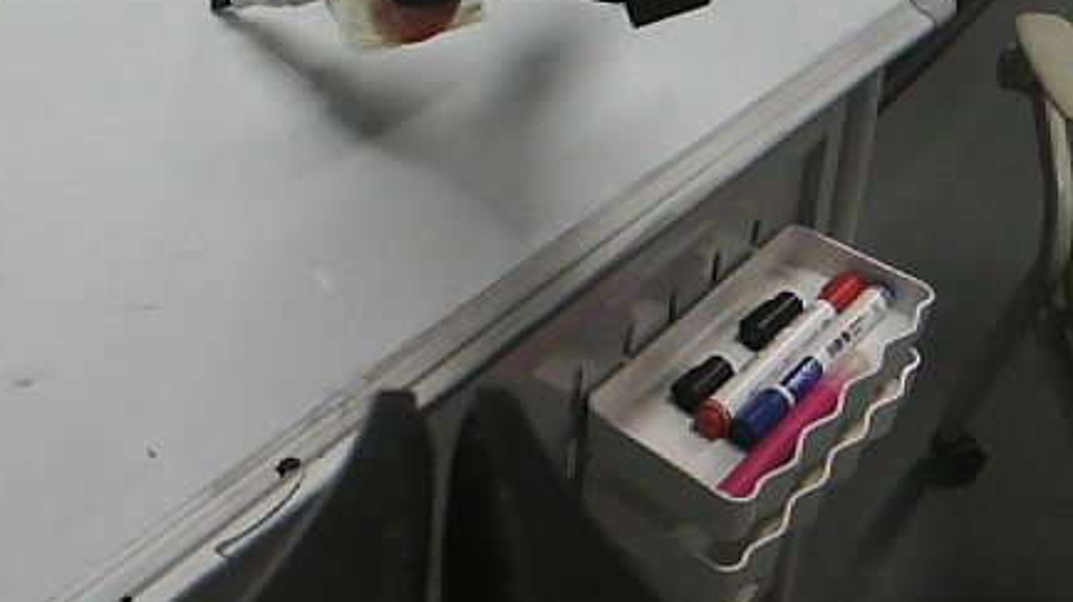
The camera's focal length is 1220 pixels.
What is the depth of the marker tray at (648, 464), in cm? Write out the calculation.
Physical span ≈ 10.3 cm
Edge pixels: (692, 310), (835, 477)
Apparent span = √((835 - 692)² + (477 - 310)²) = 220 px
Distance = focal length × physical span / apparent span = 1220 × 10.3 / 220 = 57.1 cm
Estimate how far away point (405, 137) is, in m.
0.397
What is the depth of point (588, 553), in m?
0.084
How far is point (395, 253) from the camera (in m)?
0.378
